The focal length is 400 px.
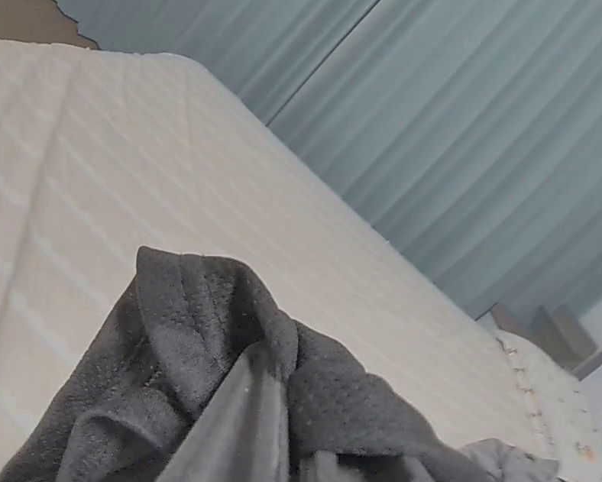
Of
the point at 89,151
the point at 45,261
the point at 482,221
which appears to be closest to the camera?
the point at 45,261

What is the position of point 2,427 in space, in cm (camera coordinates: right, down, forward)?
(-22.8, 15.9, 26.0)

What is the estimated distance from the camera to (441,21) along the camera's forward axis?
1.286 metres

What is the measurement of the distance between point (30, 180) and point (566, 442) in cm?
134.1

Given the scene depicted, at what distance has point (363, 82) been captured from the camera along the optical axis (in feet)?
4.688

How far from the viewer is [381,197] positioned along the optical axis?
1.597 metres

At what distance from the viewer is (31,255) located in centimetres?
37.3

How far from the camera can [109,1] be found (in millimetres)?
1470

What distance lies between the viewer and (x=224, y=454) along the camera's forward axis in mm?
63

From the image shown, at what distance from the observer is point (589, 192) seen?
1454 millimetres

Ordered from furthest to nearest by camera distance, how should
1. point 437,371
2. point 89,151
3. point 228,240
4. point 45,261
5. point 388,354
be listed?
point 437,371 > point 388,354 > point 228,240 > point 89,151 > point 45,261

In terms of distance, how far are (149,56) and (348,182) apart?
0.920 meters

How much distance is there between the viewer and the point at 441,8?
1.265 metres

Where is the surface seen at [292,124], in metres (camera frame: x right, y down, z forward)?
(-0.035, -0.466, 1.538)

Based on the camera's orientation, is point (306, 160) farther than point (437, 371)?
Yes

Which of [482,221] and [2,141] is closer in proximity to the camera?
[2,141]

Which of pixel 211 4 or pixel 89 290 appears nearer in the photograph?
pixel 89 290

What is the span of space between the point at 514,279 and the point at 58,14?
2.528 metres

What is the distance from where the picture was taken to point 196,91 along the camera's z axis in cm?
105.6

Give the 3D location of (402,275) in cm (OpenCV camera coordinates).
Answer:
(31.7, 11.3, 123.7)

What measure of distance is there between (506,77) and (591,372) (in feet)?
4.109

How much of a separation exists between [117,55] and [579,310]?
214.8cm

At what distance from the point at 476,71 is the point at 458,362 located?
1.043 metres
